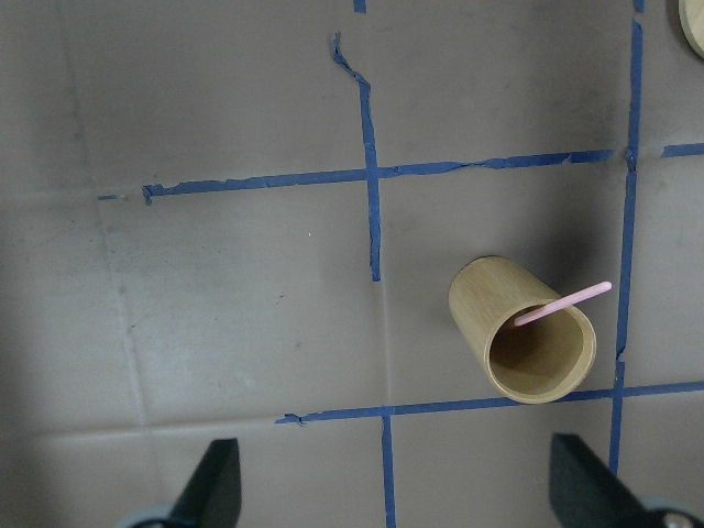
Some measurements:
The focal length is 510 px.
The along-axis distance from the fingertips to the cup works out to 0.26 meters.
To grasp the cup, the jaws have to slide right.
